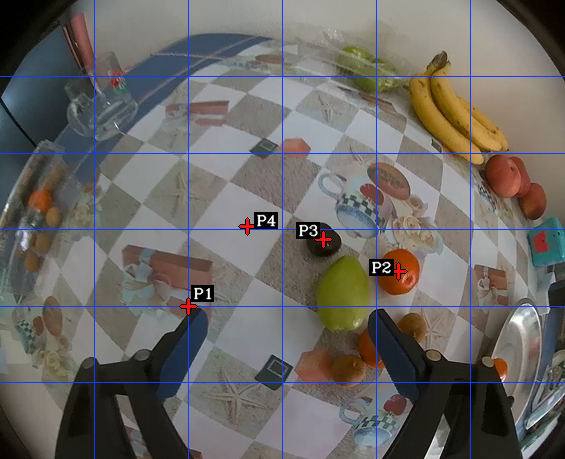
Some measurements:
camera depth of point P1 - 156mm
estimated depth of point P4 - 180mm
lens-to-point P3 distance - 161mm
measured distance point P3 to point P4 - 64mm
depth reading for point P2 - 149mm
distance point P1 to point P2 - 166mm
